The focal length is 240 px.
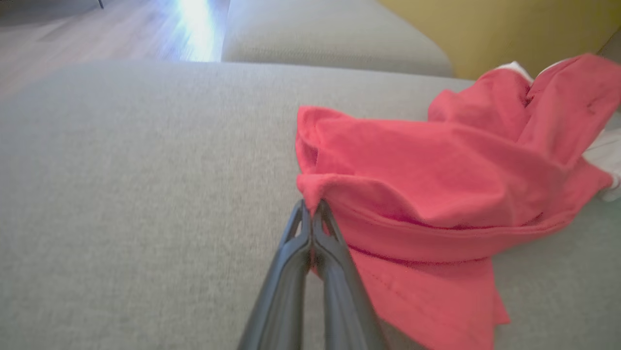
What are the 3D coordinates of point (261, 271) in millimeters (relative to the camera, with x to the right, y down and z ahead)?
(-27, 48, 131)

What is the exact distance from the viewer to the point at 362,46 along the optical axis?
1.695 ft

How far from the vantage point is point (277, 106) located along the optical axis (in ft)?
0.781

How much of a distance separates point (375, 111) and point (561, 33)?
0.592 m

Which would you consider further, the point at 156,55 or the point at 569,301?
the point at 156,55

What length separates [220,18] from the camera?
1.645 meters

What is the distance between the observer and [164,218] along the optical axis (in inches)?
5.65

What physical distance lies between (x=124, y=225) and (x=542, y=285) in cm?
26.7

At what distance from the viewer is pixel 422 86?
323 millimetres

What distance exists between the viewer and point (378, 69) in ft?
1.728

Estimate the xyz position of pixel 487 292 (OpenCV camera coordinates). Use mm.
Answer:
(103, 62, 134)

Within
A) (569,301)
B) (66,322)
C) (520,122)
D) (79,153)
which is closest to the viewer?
(66,322)

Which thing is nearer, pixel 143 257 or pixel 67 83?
pixel 143 257

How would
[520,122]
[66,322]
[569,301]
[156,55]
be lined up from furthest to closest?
[156,55], [520,122], [569,301], [66,322]

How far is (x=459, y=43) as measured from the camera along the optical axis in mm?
609

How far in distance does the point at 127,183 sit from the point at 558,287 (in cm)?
29.8

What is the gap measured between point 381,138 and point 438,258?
0.291 feet

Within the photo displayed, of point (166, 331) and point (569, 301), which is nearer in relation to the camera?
point (166, 331)

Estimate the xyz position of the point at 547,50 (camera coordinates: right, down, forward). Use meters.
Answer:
(0.541, -0.310, 0.509)

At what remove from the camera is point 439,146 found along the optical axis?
6.34 inches

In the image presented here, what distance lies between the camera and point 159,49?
1.171m

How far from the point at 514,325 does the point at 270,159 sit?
0.190 m

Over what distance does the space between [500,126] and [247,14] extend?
23.33 inches
